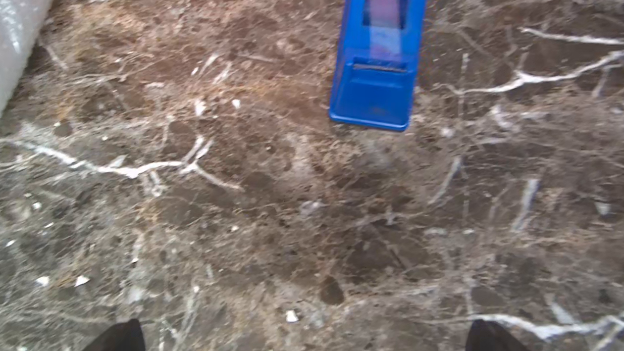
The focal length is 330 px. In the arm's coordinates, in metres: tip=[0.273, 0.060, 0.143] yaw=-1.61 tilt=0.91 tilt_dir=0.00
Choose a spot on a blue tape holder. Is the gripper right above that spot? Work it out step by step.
Blue tape holder: at (383, 16)
Spot straight below the gripper: (313, 329)
Error right in the picture ≈ 0.052 m
Error up in the picture ≈ 0.182 m
Picture right, in the arm's axes = (cos(yaw), sin(yaw)) = (cos(-1.61), sin(-1.61)) = (-0.039, -0.999)
Picture up, in the arm's axes = (-sin(yaw), cos(yaw)) = (0.999, -0.039)
Move = error right · picture right + error up · picture up = 0.052 · (-0.039, -0.999) + 0.182 · (0.999, -0.039) = (0.180, -0.059) m
New position = tip + move = (0.273, 0.060) + (0.180, -0.059) = (0.453, 0.001) m
Length of the move = √(0.180² + (-0.059)²) = 0.189 m
Lined up (within 0.02 m)? 0.189 ≥ 0.02, so no
